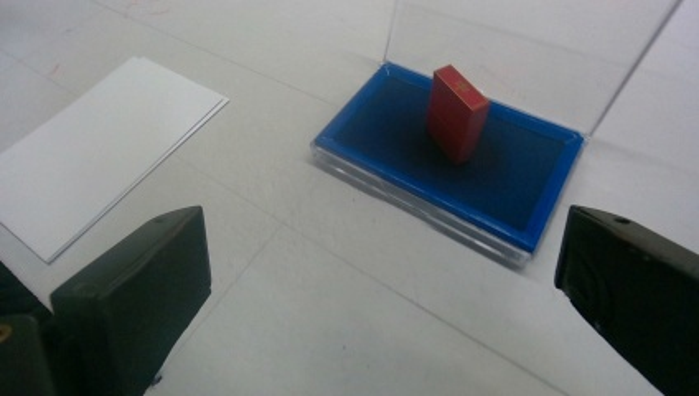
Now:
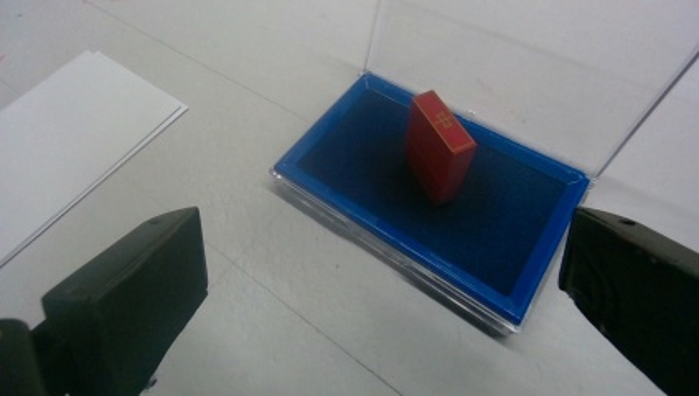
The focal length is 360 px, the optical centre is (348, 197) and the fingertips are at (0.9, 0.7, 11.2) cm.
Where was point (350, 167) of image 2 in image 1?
[379, 138]
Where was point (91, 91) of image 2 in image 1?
[141, 90]
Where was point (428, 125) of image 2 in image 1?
[448, 90]
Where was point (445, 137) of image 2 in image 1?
[464, 98]
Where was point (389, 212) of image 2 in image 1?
[417, 171]
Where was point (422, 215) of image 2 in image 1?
[445, 172]
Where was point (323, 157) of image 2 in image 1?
[356, 131]
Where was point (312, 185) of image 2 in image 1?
[348, 153]
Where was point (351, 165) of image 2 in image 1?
[381, 136]
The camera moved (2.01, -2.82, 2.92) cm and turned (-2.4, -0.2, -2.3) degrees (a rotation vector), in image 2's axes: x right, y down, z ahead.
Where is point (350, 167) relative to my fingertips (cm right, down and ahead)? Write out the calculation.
In image 1: (379, 138)
Lens distortion: small
With the camera's turn undone = (379, 138) rotated by (2.4, 0.2, 2.3) degrees = (383, 124)
Shift in y = 124 - 167 = -43 px
Pixels from centre = 124 - 197 = -73 px
Depth = (focal length · move down - pixels from centre · move ahead) / shift = (360 · (-2.82) - (-73) · 2.92) / (-43) = (-1015.2 - (-213.16)) / (-43) = -802.04 / (-43) = 18.7 cm
Right of the camera = (x - centre x) · depth / focal length = (350 - 348) · 18.7 / 360 = 0.1 cm
Down from the camera = (y - centre y) · depth / focal length = (167 - 197) · 18.7 / 360 = -1.6 cm
Offset = (right, down, depth) - fingertips = (0.1, -1.6, 18.7) - (0.9, 0.7, 11.2) = (-0.8, -2.3, 7.5) cm
Is that point where the fingertips would close? no
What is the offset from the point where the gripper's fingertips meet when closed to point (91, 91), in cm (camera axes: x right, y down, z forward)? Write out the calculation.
In image 1: (141, 90)
Lens distortion: small
With the camera's turn undone = (141, 90) rotated by (2.4, 0.2, 2.3) degrees = (145, 65)
Shift in x = 145 - 91 = 54 px
Pixels from centre = 145 - 348 = -203 px
Depth = (focal length · move right - pixels from centre · move ahead) / shift = (360 · 2.01 - (-203) · 2.92) / 54 = (723.6 - (-592.76)) / 54 = 1316.36 / 54 = 24.4 cm
Right of the camera ≈ -17.7 cm
Down from the camera ≈ -7.3 cm
Offset = (right, down, depth) - fingertips = (-17.7, -7.3, 24.4) - (0.9, 0.7, 11.2) = (-18.6, -8.0, 13.2) cm
Is that point where the fingertips would close? no
